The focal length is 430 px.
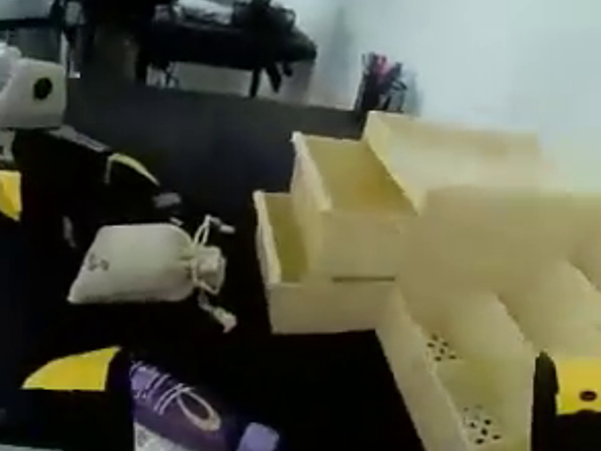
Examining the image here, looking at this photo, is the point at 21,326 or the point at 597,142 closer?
the point at 21,326

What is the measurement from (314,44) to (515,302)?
1.32m

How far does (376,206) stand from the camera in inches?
11.94

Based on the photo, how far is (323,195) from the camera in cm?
29.9

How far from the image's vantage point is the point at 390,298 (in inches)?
13.06

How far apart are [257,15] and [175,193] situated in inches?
47.64

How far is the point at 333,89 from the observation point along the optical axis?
1246 mm

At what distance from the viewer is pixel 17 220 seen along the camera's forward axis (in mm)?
363

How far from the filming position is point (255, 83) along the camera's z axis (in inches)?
98.16

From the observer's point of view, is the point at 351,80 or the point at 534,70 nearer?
the point at 534,70

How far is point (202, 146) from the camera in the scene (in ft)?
1.94

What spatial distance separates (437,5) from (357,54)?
387 millimetres

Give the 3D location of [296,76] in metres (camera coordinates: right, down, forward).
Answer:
(-0.020, -0.550, 1.549)

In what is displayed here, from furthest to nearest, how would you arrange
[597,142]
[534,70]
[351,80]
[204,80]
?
[204,80] → [351,80] → [534,70] → [597,142]

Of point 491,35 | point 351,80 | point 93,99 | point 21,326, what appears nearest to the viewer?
point 21,326

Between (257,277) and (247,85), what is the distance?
7.745 feet

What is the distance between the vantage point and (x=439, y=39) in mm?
688

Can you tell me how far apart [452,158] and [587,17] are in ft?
0.84

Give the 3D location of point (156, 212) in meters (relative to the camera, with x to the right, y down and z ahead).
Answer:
(-0.142, -0.010, 0.415)

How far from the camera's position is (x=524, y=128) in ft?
1.62

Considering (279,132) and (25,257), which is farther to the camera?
(279,132)

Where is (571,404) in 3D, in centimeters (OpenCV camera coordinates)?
(5.3, 3.9, 7.1)

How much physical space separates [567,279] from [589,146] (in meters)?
0.17
